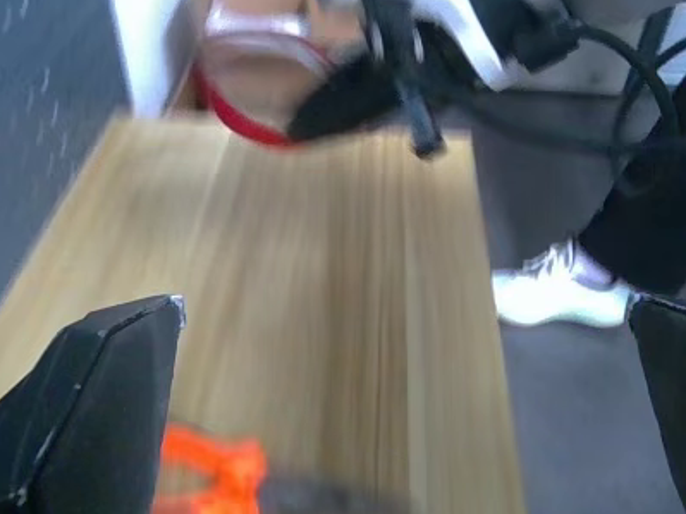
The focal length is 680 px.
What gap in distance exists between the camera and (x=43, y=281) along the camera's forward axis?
401mm

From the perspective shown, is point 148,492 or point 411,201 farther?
point 411,201

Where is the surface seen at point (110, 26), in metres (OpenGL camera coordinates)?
(-0.179, 0.178, -0.526)

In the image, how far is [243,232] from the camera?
0.446 metres

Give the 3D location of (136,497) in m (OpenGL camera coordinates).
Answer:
(-0.026, -0.030, -0.084)

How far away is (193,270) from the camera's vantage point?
41.7cm

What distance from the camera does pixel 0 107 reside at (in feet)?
1.224

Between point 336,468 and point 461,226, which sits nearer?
point 336,468

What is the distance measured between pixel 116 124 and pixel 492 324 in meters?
0.330

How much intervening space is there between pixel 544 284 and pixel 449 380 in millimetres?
849

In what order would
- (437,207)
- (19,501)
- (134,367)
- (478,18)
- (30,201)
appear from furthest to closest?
1. (437,207)
2. (30,201)
3. (478,18)
4. (134,367)
5. (19,501)

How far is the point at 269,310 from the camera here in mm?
396

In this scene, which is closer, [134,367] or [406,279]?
[134,367]

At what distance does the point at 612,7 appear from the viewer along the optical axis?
0.270m

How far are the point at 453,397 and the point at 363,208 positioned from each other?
6.42 inches

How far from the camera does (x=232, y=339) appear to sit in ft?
1.239

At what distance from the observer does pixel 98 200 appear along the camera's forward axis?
462 millimetres

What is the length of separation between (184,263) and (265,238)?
0.055 meters

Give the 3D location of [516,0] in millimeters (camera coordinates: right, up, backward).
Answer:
(70, 104, -274)

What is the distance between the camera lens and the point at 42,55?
41.8cm

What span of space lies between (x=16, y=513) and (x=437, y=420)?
30.0 cm

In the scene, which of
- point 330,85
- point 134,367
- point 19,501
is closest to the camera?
point 19,501

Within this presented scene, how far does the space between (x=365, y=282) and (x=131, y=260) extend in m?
0.145
